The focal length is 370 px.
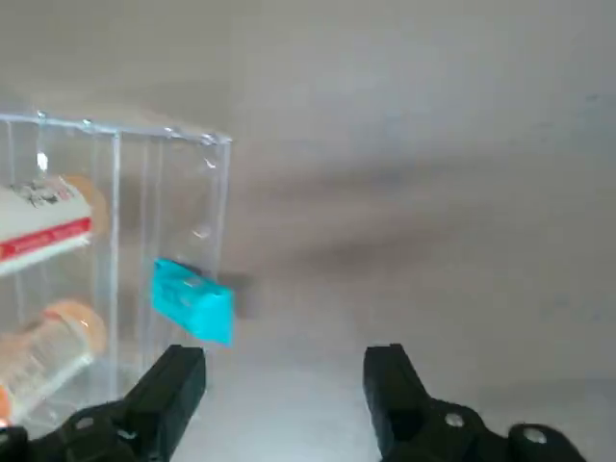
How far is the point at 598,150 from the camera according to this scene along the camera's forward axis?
13.59 inches

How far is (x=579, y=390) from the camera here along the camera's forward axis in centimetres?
40.9

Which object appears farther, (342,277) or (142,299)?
(142,299)

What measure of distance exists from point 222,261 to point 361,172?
18.0 centimetres

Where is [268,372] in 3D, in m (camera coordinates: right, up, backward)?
(-0.052, -0.165, -0.447)

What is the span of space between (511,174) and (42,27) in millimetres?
488

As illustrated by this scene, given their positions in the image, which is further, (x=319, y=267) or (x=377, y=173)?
(x=319, y=267)

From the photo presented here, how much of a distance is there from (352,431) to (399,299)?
0.607ft

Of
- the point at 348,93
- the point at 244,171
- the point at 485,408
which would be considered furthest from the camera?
the point at 485,408

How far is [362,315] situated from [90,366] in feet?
1.14

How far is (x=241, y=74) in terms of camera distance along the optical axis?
1.189 ft

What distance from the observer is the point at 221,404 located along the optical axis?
1.531 ft

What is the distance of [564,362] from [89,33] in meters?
0.60

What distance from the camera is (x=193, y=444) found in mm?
487

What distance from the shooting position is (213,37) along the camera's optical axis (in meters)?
0.36

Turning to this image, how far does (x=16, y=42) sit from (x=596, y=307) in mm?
655

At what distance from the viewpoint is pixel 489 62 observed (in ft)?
1.10

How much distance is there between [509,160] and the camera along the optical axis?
0.36m

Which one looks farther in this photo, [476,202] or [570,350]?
[570,350]

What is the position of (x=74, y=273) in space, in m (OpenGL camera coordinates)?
(-0.281, -0.046, -0.440)

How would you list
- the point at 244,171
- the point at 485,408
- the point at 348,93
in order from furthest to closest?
the point at 485,408
the point at 244,171
the point at 348,93

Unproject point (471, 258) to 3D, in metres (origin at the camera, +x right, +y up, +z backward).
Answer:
(0.166, -0.024, -0.385)

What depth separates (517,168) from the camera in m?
0.36
